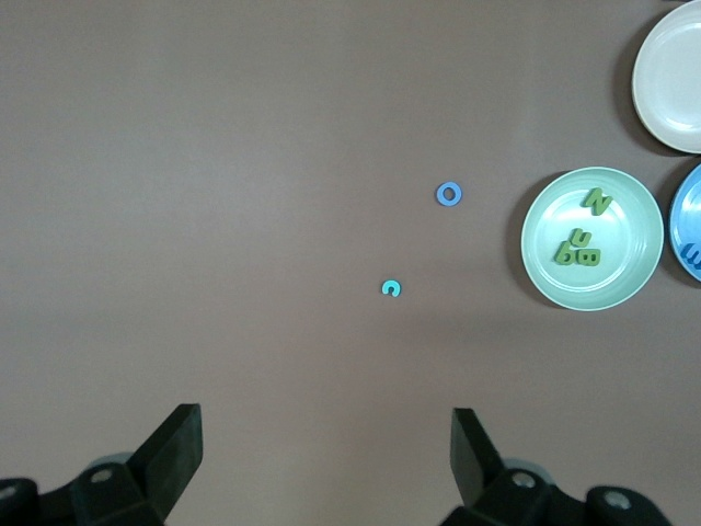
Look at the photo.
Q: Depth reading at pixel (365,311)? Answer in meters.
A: 0.615 m
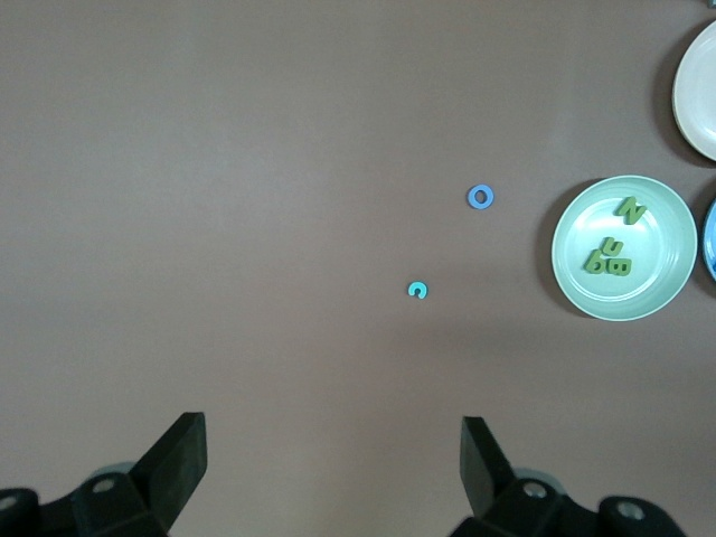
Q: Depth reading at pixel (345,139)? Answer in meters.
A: 0.590 m
